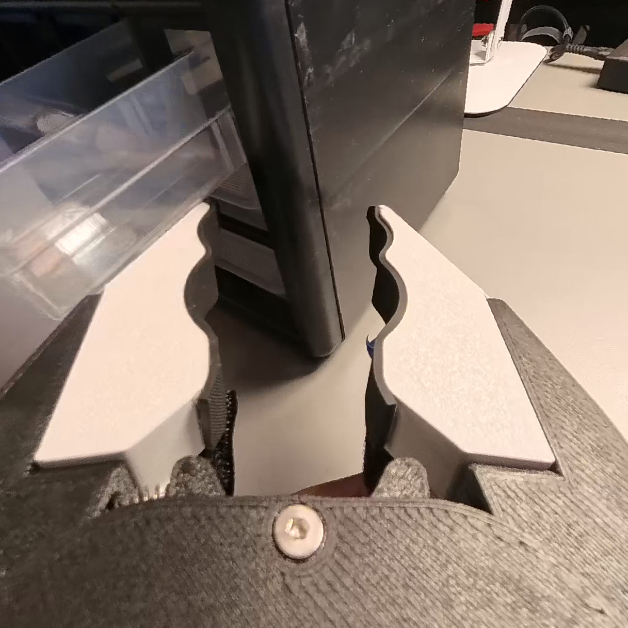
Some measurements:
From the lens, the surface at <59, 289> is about 12.2cm away.
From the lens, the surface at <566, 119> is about 31.4cm away.
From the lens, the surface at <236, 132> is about 13.7cm away.
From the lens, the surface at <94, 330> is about 8.3cm away.
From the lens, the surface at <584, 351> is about 19.8cm away.
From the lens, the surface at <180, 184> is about 13.3cm away.
